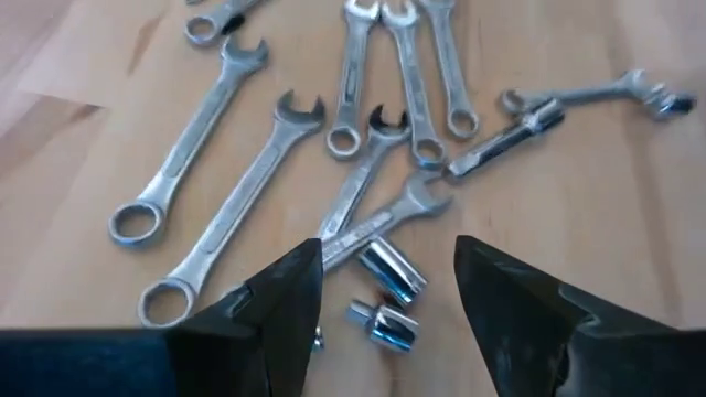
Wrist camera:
Prompt: Need the farther of the spot at pixel <611, 185> and the spot at pixel <569, 43> from the camera.
Response: spot at pixel <569, 43>

Prompt: Less than 300 millimeters from the camera: is that where the spot at pixel <590, 162> is?
Response: Yes

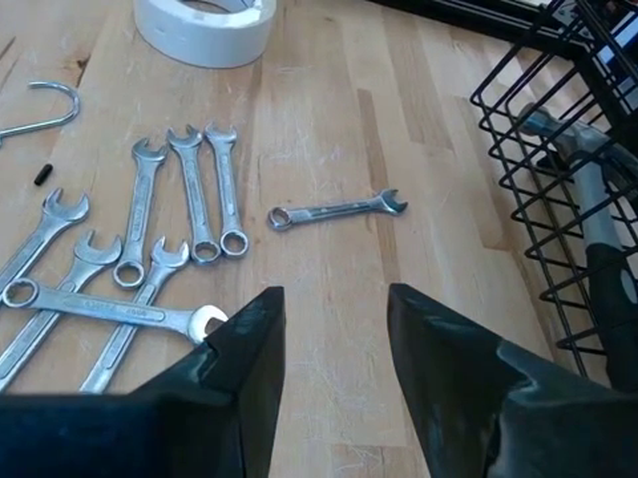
Prompt: Need the farther of the spot at pixel <238, 392> and the spot at pixel <12, 181> from the camera.
Response: spot at pixel <12, 181>

Prompt: Less than 400 millimeters from the camera: is that where the spot at pixel <157, 314> is?
Response: Yes

